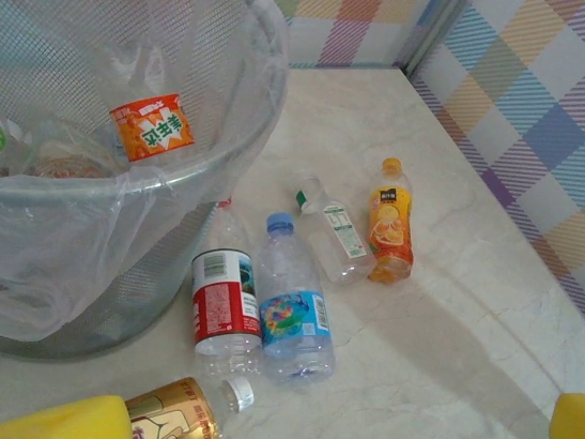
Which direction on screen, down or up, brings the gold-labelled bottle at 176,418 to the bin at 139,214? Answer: up
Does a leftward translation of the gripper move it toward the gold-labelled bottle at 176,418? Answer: yep
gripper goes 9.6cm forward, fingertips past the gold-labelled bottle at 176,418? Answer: nope
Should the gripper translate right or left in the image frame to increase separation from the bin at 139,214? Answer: right
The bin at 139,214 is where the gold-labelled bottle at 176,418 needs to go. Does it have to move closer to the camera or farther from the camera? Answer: closer
